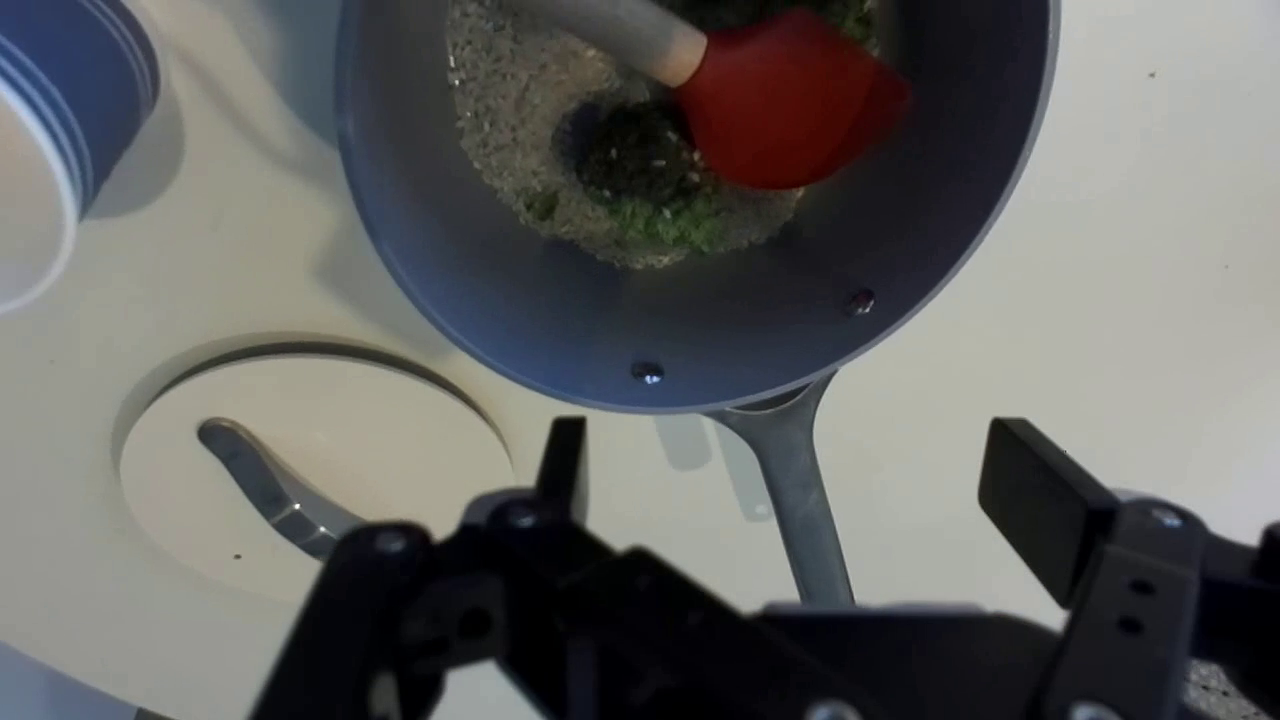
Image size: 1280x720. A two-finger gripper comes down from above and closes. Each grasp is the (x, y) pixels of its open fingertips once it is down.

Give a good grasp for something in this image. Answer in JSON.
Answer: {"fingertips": [[235, 510], [331, 461]]}

